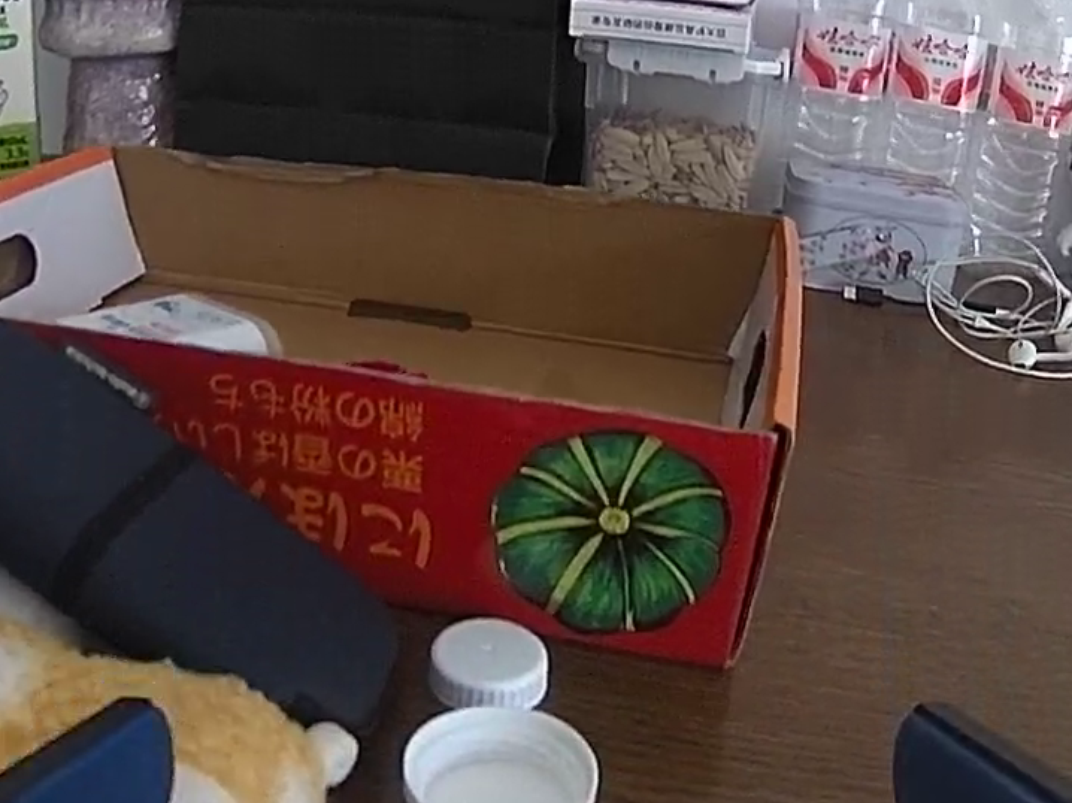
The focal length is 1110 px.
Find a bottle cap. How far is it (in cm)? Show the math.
Location: (488, 660)
Opposite edges: (430, 663), (547, 663)
Apparent size = 547 - 430 = 117 px
True size: about 2.9 cm
Distance = focal length * true size / apparent size = 1110 * 2.9 / 117 = 27.5 cm
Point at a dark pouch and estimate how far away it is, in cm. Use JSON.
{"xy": [24, 451], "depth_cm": 21.9}
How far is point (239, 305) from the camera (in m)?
0.514
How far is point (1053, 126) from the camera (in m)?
0.620
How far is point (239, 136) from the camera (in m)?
0.686
